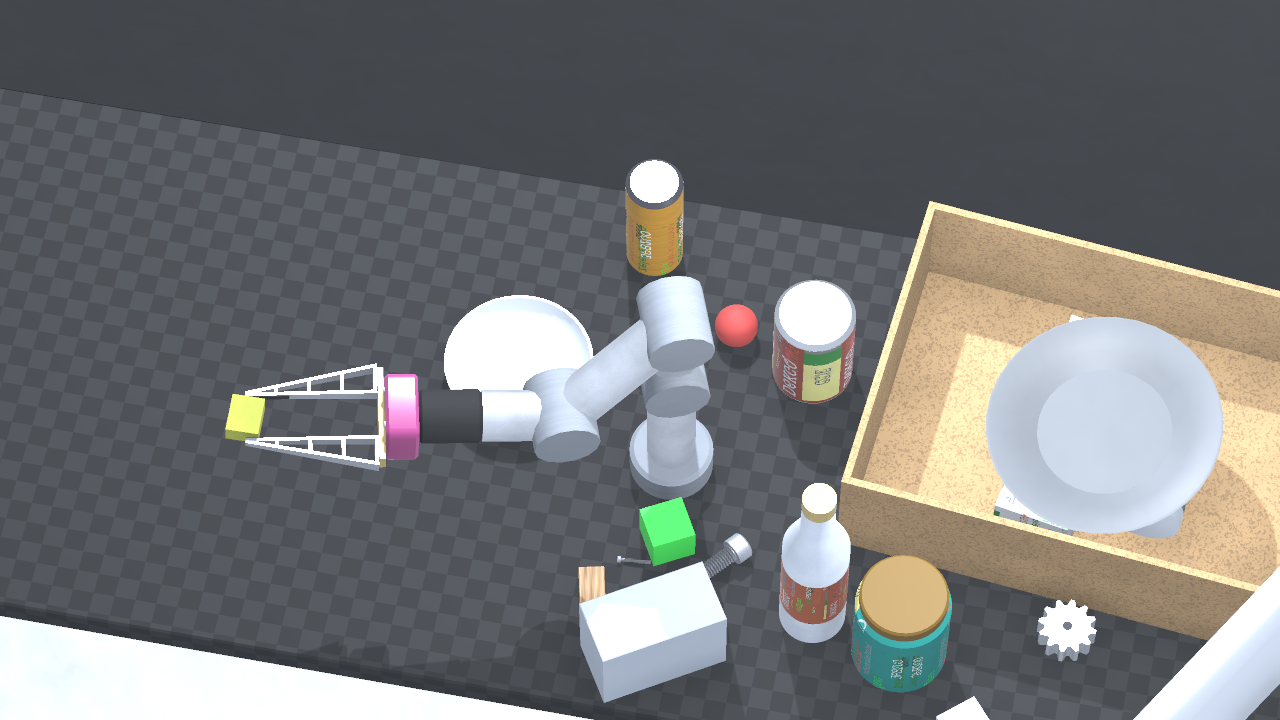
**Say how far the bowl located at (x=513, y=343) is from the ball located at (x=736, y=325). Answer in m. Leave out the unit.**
0.21

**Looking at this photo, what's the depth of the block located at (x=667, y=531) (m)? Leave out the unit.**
4.26

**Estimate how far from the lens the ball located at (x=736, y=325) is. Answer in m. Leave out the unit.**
4.37

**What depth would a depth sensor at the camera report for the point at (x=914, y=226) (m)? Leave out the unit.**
5.06

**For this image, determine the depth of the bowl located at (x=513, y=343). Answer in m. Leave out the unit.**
4.40

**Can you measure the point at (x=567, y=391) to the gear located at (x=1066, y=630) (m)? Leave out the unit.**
0.51

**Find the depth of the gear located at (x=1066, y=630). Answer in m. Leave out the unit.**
4.24

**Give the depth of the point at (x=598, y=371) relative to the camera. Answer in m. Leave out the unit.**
4.11

